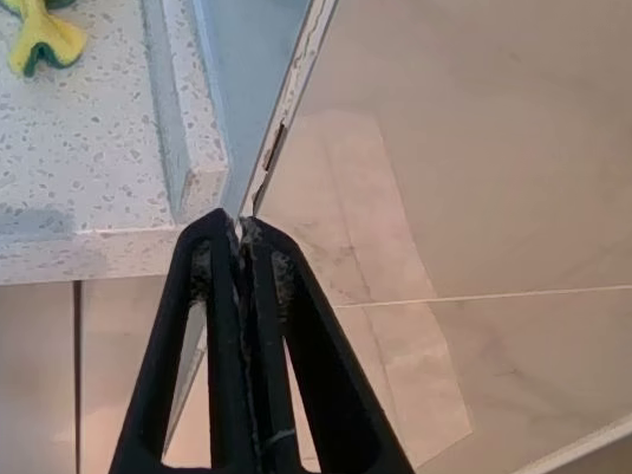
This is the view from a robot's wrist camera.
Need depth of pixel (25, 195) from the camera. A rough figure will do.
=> It's about 0.28 meters away.
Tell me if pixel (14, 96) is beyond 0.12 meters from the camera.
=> yes
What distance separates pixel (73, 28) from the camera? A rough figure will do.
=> Its depth is about 0.32 meters.
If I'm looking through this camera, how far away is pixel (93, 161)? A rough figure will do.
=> Maybe 0.30 meters.
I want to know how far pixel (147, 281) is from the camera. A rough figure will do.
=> Approximately 0.31 meters.
